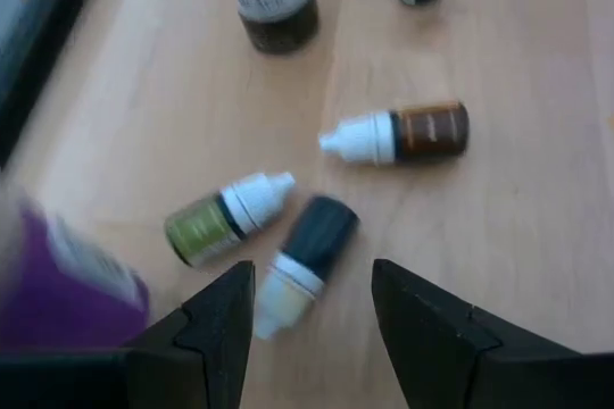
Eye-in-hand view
Query: Width across the dropper bottle at (x=418, y=134), please.
Result: 1.7 centimeters
Query: Give me a length estimate for the dropper bottle at (x=418, y=134).
Result: 4.7 centimeters
Query: What's the depth of the dropper bottle at (x=418, y=134) in this frame?
Result: 11.7 centimeters
